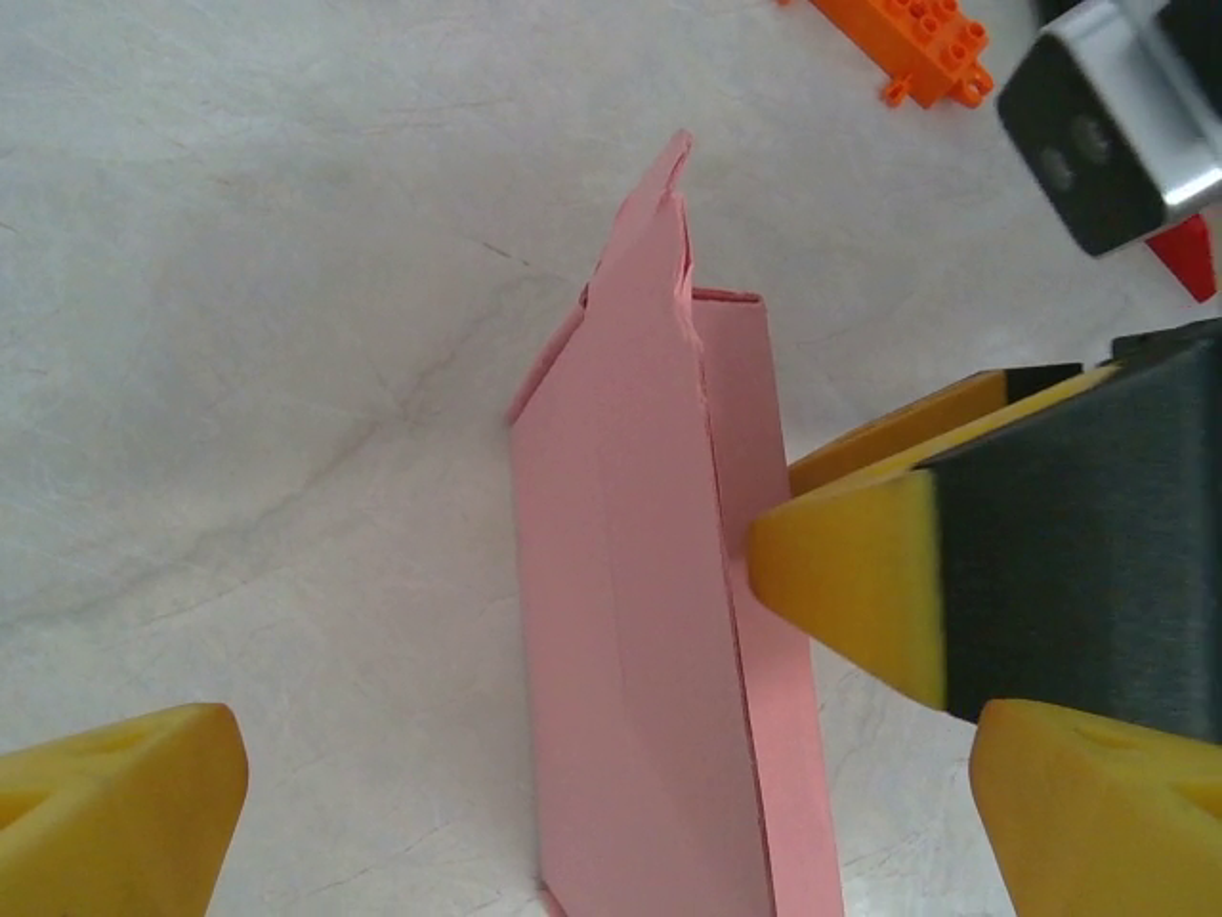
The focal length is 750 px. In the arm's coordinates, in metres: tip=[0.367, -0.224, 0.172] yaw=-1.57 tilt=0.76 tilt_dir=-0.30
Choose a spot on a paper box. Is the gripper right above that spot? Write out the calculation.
Paper box: at (650, 631)
Spot straight below the gripper: (475, 695)
Offset right in the image ≈ 0.019 m
Offset up in the image ≈ 0.015 m
Image right, in the arm's axes = (cos(yaw), sin(yaw)) = (cos(-1.57), sin(-1.57)) = (0.001, -1.000)
Image up, in the arm's axes = (-sin(yaw), cos(yaw)) = (1.000, 0.001)
Move = offset right × image right + offset up × image up = 0.019 × (0.001, -1.000) + 0.015 × (1.000, 0.001) = (0.015, -0.019) m
New position = tip + move = (0.367, -0.224) + (0.015, -0.019) = (0.382, -0.243) m
Distance to move = √(0.015² + (-0.019)²) = 0.024 m
Lined up (within 0.02 m)? 0.024 ≥ 0.02, so no
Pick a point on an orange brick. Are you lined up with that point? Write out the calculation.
Orange brick: at (913, 42)
Spot straight below the gripper: (475, 695)
Offset right in the image ≈ 0.168 m
Offset up in the image ≈ 0.256 m
Image right, in the arm's axes = (cos(yaw), sin(yaw)) = (cos(-1.57), sin(-1.57)) = (0.001, -1.000)
Image up, in the arm's axes = (-sin(yaw), cos(yaw)) = (1.000, 0.001)
Move = offset right × image right + offset up × image up = 0.168 × (0.001, -1.000) + 0.256 × (1.000, 0.001) = (0.256, -0.168) m
New position = tip + move = (0.367, -0.224) + (0.256, -0.168) = (0.623, -0.392) m
Distance to move = √(0.256² + (-0.168)²) = 0.306 m
Lined up (within 0.02 m)? 0.306 ≥ 0.02, so no
